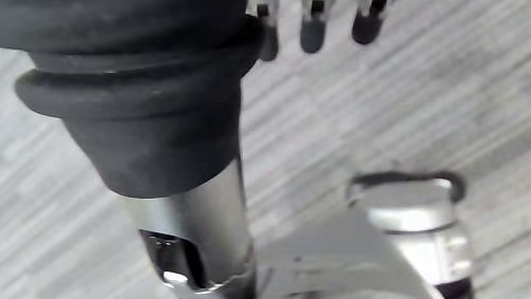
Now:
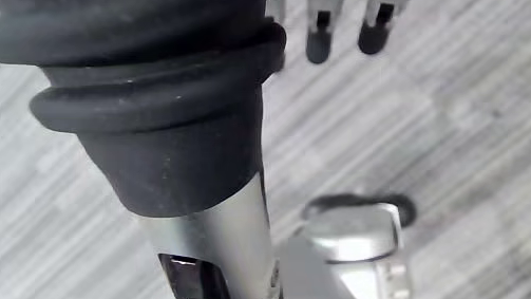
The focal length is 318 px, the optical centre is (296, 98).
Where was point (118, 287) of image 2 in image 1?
[64, 270]
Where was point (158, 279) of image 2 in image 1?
[100, 266]
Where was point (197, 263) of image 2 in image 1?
on the gripper
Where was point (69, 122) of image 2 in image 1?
on the gripper
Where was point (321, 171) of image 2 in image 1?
hidden
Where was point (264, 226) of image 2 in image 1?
on the gripper
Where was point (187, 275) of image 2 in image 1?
on the gripper
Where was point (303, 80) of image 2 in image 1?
hidden
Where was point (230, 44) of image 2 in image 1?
on the gripper
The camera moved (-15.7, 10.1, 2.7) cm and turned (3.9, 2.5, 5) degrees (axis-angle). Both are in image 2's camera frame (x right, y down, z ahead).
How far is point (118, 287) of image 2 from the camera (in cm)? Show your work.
Match in image 1: (64, 270)
Lens distortion: small
Corrected for the turn = (64, 270) rotated by (-3.9, -2.5, -5) degrees = (49, 328)
Shift in x = 49 - 118 = -69 px
Pixels from centre = 49 - 296 = -247 px
Depth = (focal length × move right - pixels from centre × move ahead) / shift = (318 × (-15.7) - (-247) × 2.7) / (-69) = (-4992.6 - (-666.9)) / (-69) = -4325.7 / (-69) = 62.7 cm
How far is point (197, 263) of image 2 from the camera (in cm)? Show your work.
Match in image 1: it moves with the camera, so can't triangulate
Depth by eye ≈ 9.2 cm
